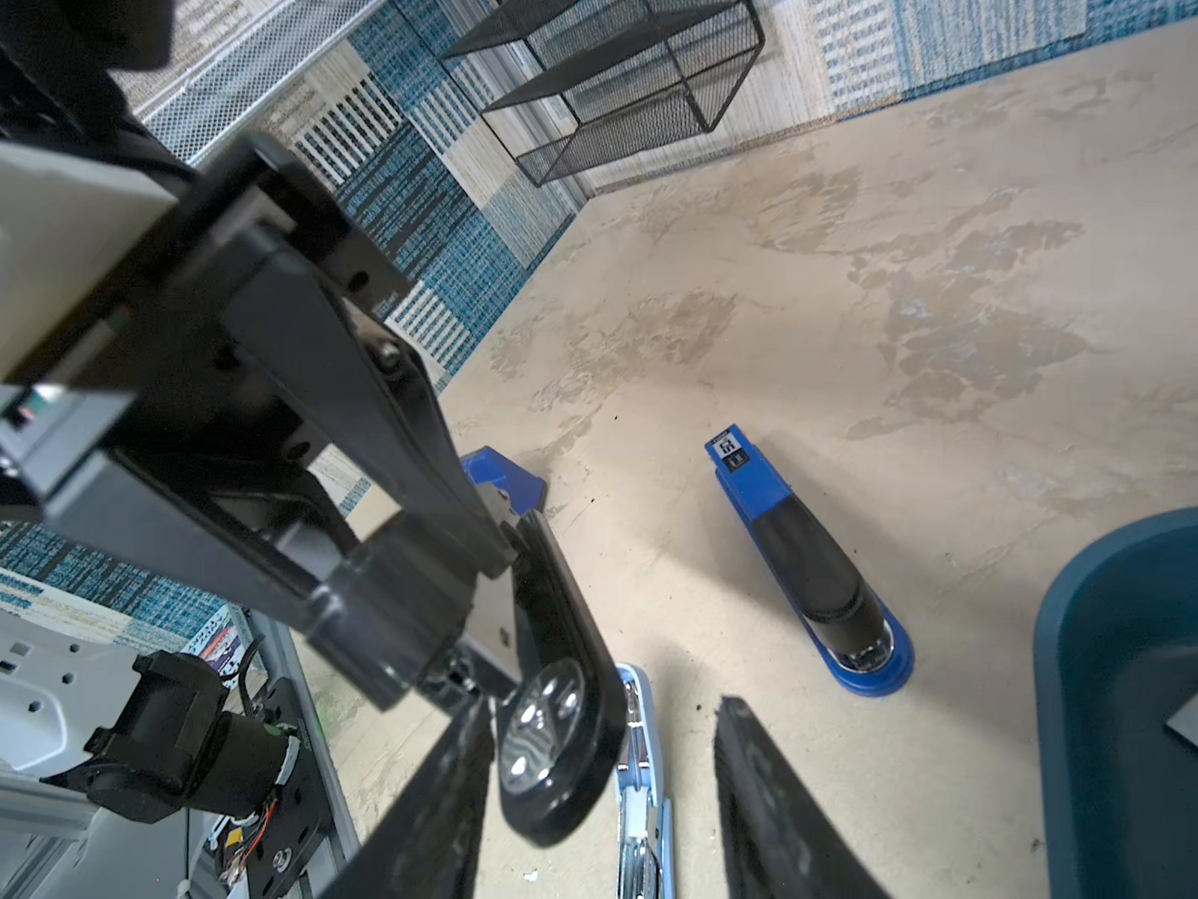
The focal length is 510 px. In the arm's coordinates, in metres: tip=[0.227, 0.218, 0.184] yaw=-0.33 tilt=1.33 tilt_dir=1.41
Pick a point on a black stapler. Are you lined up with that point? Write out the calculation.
Black stapler: at (561, 731)
Spot straight below the gripper: (849, 874)
Offset right in the image: about -0.014 m
Offset up in the image: about 0.005 m
Image right, in the arm's axes = (cos(yaw), sin(yaw)) = (cos(-0.33), sin(-0.33)) = (0.946, -0.324)
Image up, in the arm's axes = (-sin(yaw), cos(yaw)) = (0.324, 0.946)
Move = offset right * image right + offset up * image up = -0.014 * (0.946, -0.324) + 0.005 * (0.324, 0.946) = (-0.012, 0.009) m
Goal = tip + move = (0.227, 0.218) + (-0.012, 0.009) = (0.215, 0.227) m
Length of the move = sqrt((-0.012)^2 + 0.009^2) = 0.015 m
Lined up (within 0.02 m)? 0.015 < 0.02, so yes
